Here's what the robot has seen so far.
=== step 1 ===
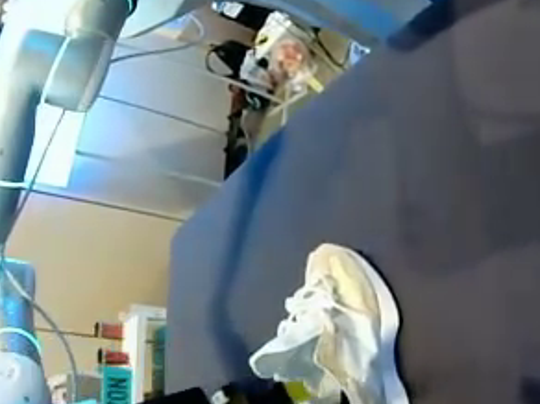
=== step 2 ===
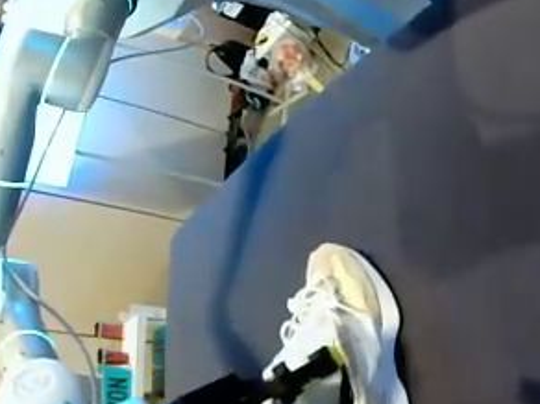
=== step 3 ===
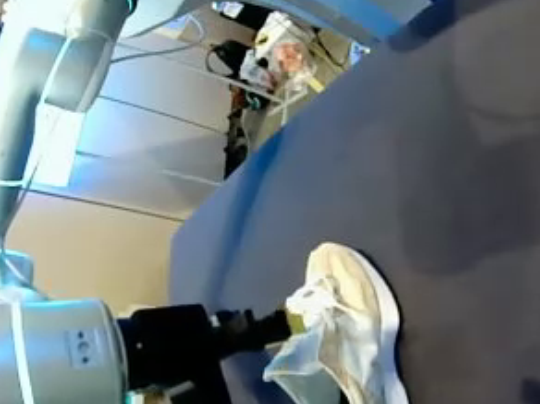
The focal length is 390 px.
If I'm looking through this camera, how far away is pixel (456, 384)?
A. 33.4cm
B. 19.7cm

A.

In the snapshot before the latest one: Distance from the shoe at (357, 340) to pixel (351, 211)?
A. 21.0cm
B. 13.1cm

A.

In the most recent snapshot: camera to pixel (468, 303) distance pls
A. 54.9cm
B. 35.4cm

B.

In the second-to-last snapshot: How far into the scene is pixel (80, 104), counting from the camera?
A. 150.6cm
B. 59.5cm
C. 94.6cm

B.

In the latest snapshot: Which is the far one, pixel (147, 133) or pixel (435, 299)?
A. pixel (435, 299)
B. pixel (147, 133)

B.

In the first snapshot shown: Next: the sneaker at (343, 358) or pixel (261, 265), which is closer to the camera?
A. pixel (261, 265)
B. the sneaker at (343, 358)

B.

